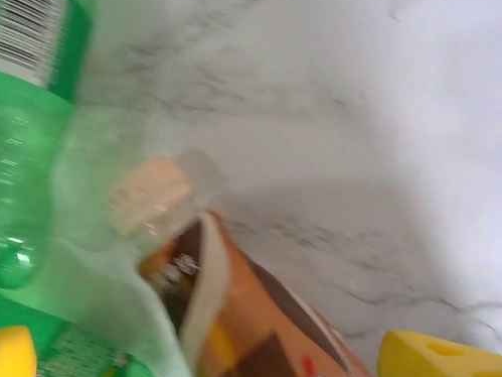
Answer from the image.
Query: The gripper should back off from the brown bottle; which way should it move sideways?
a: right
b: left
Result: b
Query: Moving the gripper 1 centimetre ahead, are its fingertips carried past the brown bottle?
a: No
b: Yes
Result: a
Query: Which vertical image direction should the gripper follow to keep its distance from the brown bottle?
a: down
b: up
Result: b
